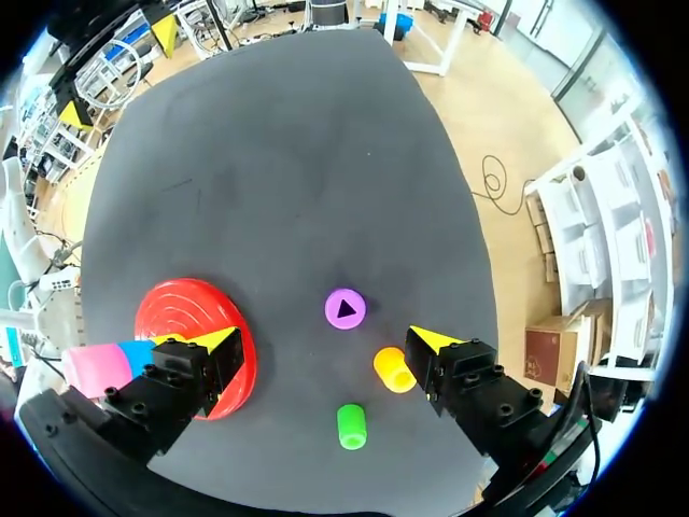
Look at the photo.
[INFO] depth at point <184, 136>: 0.272 m.
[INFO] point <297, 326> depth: 0.218 m.
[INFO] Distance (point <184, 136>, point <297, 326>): 0.332 m.
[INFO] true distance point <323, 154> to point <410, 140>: 0.110 m.
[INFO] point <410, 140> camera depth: 0.247 m.
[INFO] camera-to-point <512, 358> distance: 0.835 m.
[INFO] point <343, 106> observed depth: 0.262 m.
